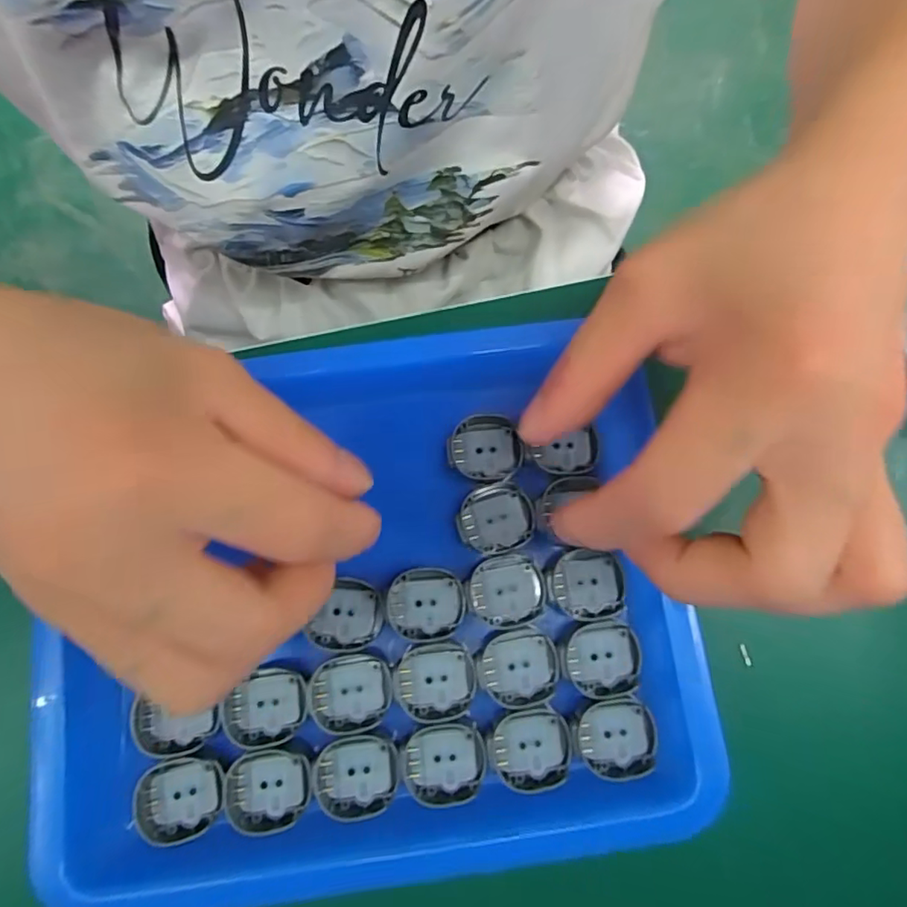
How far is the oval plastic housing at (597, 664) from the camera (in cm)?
20.0
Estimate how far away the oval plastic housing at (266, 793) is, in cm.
19.0
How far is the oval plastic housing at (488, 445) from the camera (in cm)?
21.6
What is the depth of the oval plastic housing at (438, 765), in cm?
19.2
